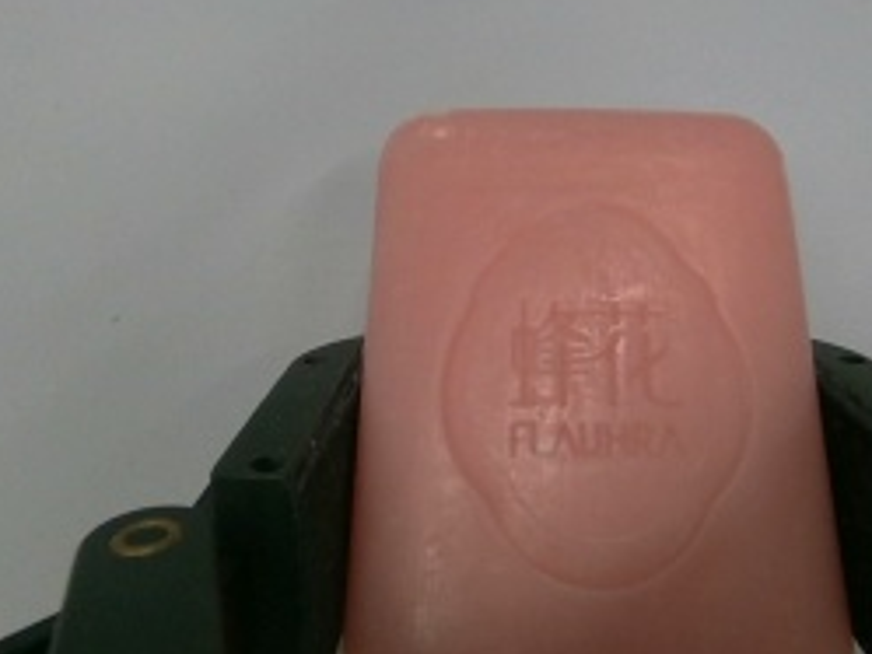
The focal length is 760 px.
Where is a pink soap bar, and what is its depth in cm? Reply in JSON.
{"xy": [600, 620], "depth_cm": 6.7}
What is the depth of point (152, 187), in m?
0.123
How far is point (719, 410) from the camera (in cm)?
7.3
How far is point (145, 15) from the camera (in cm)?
13.5
